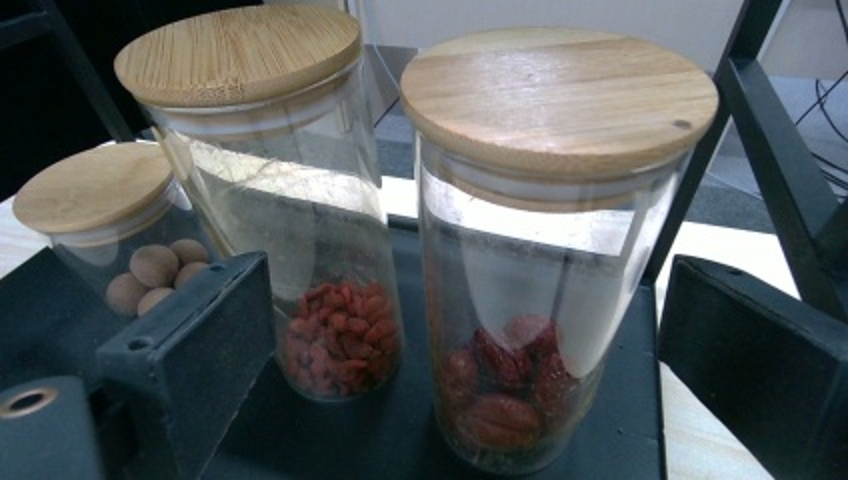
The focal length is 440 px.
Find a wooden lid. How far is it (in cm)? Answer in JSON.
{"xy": [237, 55], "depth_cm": 11.5}
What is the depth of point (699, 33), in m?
1.18
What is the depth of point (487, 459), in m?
0.18
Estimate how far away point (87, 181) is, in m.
0.20
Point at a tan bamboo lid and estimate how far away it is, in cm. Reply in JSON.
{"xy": [563, 105], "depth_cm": 8.7}
